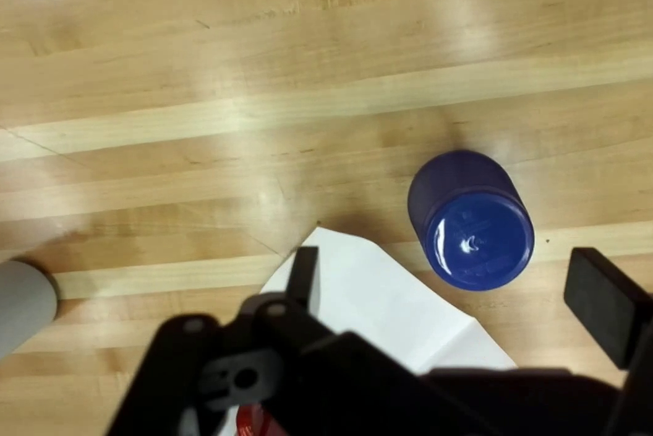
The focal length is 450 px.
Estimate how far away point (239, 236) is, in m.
0.379
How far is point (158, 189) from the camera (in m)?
0.376
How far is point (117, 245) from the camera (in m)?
0.394
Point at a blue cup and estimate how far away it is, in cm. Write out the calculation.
Pixel: (477, 237)
Endpoints: (420, 243), (520, 198)
Size in pixels = √((520 − 420)² + (243 − 198)²) = 110 px
Actual size ≈ 5.9 cm
Distance from the camera = focal length × actual size / size in pixels = 450 × 5.9 / 110 = 24.1 cm
